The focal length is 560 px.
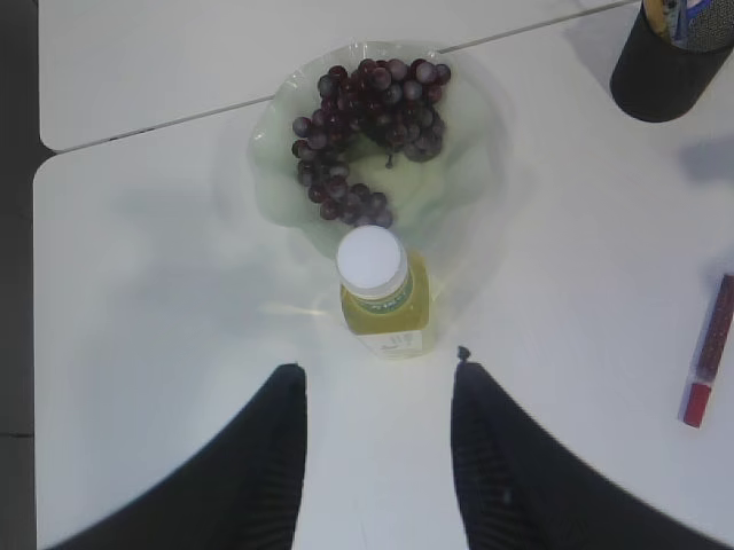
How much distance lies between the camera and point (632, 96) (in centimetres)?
52.5

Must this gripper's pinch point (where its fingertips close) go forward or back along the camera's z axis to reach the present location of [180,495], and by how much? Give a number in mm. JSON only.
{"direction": "back", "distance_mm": 48}

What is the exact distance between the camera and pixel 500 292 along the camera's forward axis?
51.0cm

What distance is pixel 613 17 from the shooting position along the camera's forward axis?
0.579 m

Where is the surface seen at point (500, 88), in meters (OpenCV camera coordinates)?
(0.134, -0.170, 0.574)

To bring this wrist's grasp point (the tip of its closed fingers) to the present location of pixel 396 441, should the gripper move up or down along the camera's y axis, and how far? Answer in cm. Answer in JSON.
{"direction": "down", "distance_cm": 12.7}

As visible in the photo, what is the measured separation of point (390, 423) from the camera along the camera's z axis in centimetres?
48.9

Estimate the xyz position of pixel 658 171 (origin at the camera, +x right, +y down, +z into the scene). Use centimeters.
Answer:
(26.7, -7.9, 52.3)

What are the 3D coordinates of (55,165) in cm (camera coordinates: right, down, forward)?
(-34.4, -10.0, 62.7)

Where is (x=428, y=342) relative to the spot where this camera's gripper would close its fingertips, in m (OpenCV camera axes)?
(0.048, 0.040, 0.354)

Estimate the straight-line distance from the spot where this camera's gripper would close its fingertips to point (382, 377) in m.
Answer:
0.390

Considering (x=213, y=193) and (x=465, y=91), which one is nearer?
(x=465, y=91)

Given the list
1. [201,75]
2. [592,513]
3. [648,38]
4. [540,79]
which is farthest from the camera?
[201,75]

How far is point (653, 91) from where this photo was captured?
50.3 cm

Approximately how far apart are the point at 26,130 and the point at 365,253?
86.6 centimetres

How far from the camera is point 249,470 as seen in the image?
0.079 metres

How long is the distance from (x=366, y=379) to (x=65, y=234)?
357 mm

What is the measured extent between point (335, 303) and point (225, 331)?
0.109 m

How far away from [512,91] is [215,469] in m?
0.556

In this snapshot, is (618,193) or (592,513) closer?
(592,513)

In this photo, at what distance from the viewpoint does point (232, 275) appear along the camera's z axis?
0.554m

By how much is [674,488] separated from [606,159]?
28.7 cm

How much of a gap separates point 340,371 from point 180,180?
267mm

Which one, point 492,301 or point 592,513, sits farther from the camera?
point 492,301

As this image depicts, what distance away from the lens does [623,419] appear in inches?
18.22

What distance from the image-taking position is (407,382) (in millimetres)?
498

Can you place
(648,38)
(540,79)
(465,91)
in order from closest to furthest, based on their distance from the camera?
(648,38) < (465,91) < (540,79)
